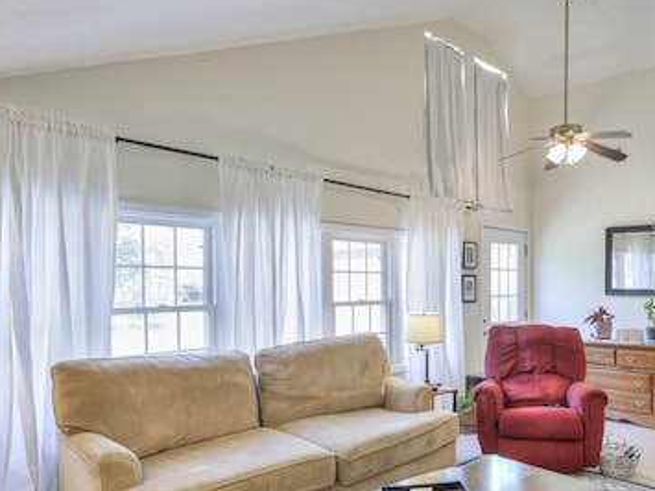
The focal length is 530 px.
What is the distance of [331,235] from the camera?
4410 millimetres

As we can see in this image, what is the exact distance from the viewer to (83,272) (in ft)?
10.2

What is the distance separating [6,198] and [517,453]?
3354 millimetres

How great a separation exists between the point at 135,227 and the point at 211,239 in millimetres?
474

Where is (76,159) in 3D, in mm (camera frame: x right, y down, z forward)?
(-1301, -437, 3177)

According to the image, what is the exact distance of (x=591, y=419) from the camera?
334 cm

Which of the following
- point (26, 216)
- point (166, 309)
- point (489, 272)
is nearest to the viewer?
point (26, 216)

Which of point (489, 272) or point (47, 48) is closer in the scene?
point (47, 48)

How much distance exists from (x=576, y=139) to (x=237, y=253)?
259cm

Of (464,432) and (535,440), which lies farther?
(464,432)

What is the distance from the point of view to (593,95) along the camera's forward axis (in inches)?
220

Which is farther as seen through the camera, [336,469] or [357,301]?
[357,301]

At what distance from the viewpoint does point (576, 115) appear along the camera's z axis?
573 cm

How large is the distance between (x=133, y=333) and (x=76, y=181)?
3.09 feet

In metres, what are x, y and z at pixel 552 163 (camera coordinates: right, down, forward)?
(1.84, -0.67, 4.10)

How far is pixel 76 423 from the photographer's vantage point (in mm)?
2692

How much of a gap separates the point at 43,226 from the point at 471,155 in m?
3.90

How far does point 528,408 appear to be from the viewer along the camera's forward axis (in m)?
3.51

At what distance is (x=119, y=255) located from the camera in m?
3.47

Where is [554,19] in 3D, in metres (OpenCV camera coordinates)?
(2.24, -2.20, 5.04)

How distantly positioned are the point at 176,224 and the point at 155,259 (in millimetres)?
261

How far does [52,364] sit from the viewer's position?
2999 millimetres

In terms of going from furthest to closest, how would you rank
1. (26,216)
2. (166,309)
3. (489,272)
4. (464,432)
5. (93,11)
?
1. (489,272)
2. (464,432)
3. (166,309)
4. (26,216)
5. (93,11)
